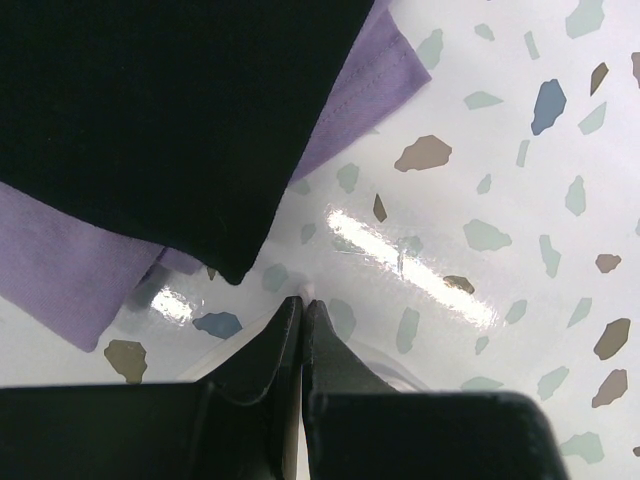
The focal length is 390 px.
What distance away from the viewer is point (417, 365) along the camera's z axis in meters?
0.16

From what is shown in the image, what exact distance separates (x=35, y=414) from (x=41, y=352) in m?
0.15

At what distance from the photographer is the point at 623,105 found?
15.5 cm

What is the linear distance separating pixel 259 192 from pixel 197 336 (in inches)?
2.47

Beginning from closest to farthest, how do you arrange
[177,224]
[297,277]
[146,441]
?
1. [146,441]
2. [177,224]
3. [297,277]

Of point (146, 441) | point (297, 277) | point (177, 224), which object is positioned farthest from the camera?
point (297, 277)

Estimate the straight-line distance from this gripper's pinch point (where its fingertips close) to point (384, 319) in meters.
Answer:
0.03

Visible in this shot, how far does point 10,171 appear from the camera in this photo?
0.12 m

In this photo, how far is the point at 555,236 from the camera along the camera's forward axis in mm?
159

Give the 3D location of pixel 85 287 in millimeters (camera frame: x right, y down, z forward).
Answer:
(-75, 14, 120)

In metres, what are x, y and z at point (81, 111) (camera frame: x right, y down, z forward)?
(-0.079, -0.043, 0.124)

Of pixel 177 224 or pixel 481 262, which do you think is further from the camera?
pixel 481 262

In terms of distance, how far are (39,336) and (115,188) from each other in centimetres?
7.0

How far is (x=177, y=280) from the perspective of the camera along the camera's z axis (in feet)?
0.49

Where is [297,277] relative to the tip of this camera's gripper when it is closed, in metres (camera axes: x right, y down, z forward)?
(-0.003, -0.011, 0.005)

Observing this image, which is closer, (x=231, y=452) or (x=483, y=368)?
(x=231, y=452)

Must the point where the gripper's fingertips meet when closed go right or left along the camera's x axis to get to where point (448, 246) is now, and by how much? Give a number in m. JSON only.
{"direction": "right", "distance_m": 0.057}

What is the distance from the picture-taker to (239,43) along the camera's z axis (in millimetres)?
130

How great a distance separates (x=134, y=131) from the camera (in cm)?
12.8

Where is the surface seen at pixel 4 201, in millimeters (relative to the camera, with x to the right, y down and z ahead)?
(-96, -12, 115)

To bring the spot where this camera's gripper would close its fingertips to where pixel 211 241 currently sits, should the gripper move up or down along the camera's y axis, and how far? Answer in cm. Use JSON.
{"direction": "up", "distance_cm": 2.5}

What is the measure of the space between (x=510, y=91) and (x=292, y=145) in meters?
0.09

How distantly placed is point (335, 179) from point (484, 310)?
0.08 m

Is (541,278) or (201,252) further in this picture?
(541,278)

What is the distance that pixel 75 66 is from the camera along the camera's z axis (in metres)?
0.12

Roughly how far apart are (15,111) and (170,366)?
0.10 meters

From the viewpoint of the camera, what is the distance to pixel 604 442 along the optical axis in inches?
6.82
